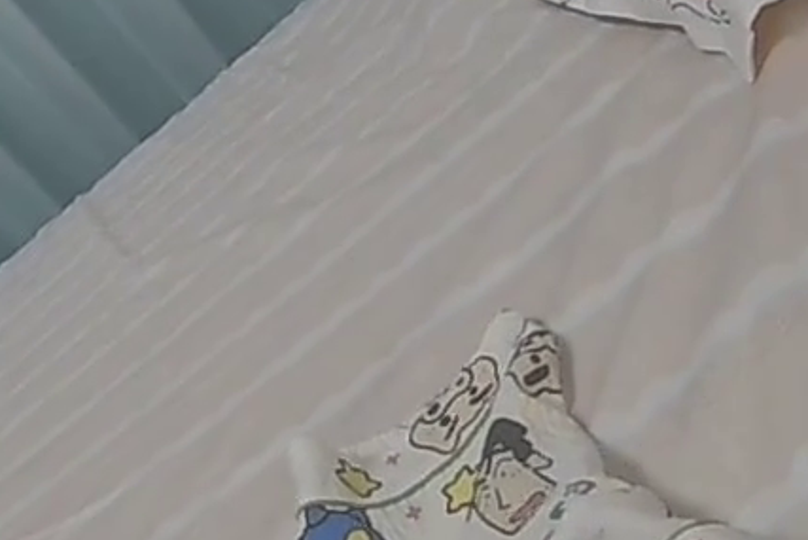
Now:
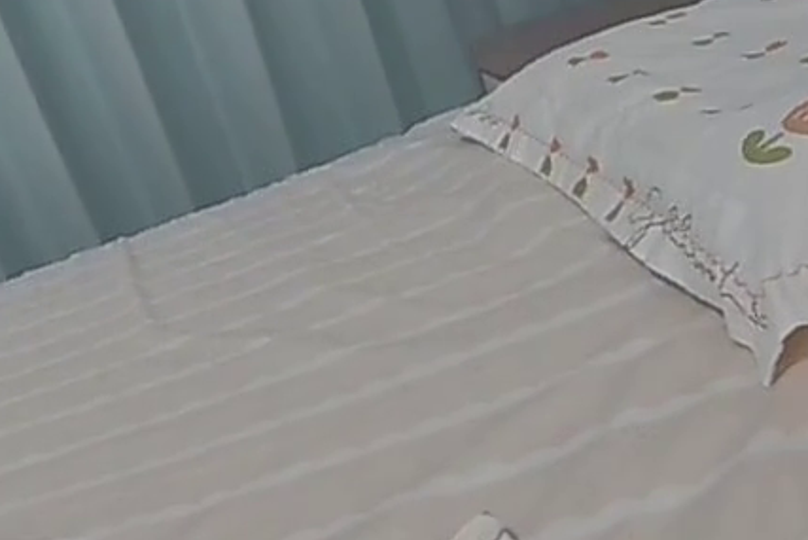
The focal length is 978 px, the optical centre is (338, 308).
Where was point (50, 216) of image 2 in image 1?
[10, 203]
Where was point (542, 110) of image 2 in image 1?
out of view
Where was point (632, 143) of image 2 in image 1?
out of view
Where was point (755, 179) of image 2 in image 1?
out of view
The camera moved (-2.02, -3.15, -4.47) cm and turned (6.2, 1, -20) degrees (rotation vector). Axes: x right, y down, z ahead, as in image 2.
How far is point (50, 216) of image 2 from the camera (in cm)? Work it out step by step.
Match in image 1: (10, 203)
Lens distortion: too large to triangulate
Depth ~ 171.7 cm
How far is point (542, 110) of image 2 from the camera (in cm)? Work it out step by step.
Match in image 1: out of view, so can't triangulate
Depth ~ 100.9 cm
